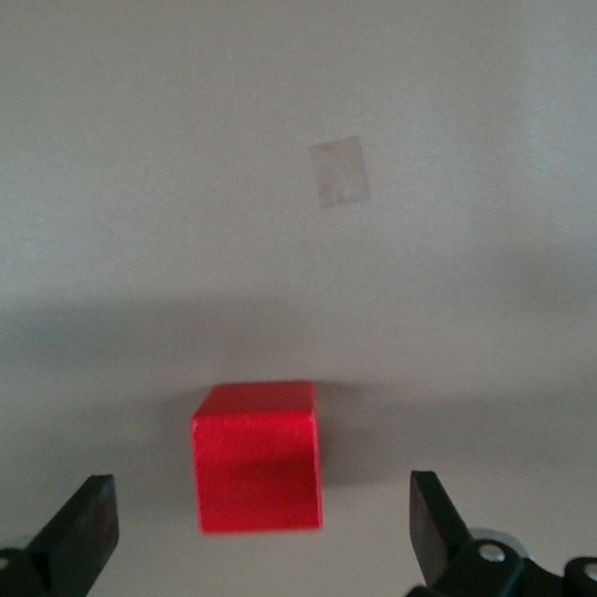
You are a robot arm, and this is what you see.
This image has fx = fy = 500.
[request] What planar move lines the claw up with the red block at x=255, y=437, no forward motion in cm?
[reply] 0.6 to the left, then 0.5 up
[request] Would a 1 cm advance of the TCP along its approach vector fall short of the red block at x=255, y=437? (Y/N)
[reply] Y
